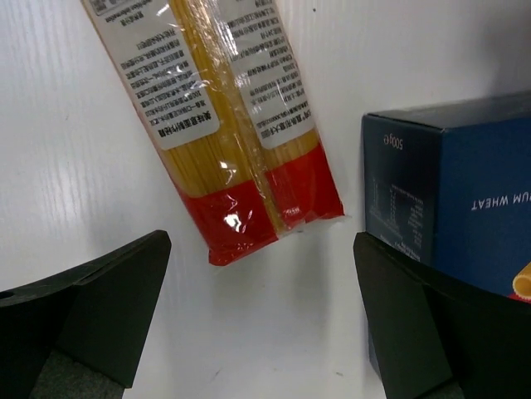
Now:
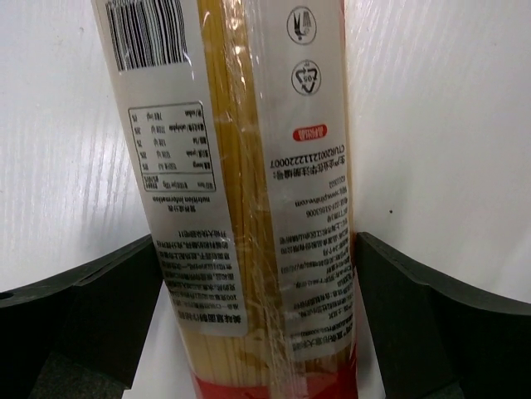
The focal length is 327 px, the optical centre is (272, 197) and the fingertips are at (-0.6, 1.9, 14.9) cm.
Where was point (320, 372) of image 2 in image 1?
[292, 157]
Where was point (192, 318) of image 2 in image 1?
[172, 131]
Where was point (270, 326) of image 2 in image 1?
[238, 119]
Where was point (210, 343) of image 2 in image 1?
[193, 151]
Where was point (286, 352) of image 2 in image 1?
[258, 141]
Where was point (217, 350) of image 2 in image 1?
[201, 155]
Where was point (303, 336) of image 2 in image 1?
[267, 123]
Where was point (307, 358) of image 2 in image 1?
[277, 144]
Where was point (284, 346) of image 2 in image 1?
[256, 136]
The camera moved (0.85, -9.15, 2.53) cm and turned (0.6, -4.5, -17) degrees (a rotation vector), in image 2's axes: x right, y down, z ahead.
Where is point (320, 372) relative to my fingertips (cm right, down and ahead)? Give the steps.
Same point in image 1: (292, 157)
Lens distortion: small
Corrected for the turn = (292, 157) rotated by (-0.6, 4.5, 17) degrees = (328, 172)
Shift in y = 172 - 372 = -200 px
Pixels from centre = 172 - 197 = -25 px
Depth = (focal length × move down - pixels from centre × move ahead) / shift = (327 × (-9.15) - (-25) × 2.53) / (-200) = (-2992.05 - (-63.25)) / (-200) = -2928.8 / (-200) = 14.6 cm
Right of the camera = (x - centre x) × depth / focal length = (320 - 272) × 14.6 / 327 = 2.1 cm
Down from the camera = (y - centre y) × depth / focal length = (372 - 197) × 14.6 / 327 = 7.8 cm
Offset = (right, down, depth) - fingertips = (2.1, 7.8, 14.6) - (-0.6, 1.9, 14.9) = (2.7, 5.9, -0.3) cm
If I closed now, would that point be between the fingertips? no
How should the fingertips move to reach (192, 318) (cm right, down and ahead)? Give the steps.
Same point in image 1: (172, 131)
Lens distortion: small
Corrected for the turn = (172, 131) rotated by (-0.6, 4.5, 17) degrees = (222, 114)
Shift in y = 114 - 318 = -204 px
Pixels from centre = 114 - 197 = -83 px
Depth = (focal length × move down - pixels from centre × move ahead) / shift = (327 × (-9.15) - (-83) × 2.53) / (-204) = (-2992.05 - (-209.99)) / (-204) = -2782.06 / (-204) = 13.6 cm
Right of the camera = (x - centre x) × depth / focal length = (192 - 272) × 13.6 / 327 = -3.3 cm
Down from the camera = (y - centre y) × depth / focal length = (318 - 197) × 13.6 / 327 = 5.0 cm
Offset = (right, down, depth) - fingertips = (-3.3, 5.0, 13.6) - (-0.6, 1.9, 14.9) = (-2.7, 3.1, -1.3) cm
If I closed now, would that point be between the fingertips? maybe
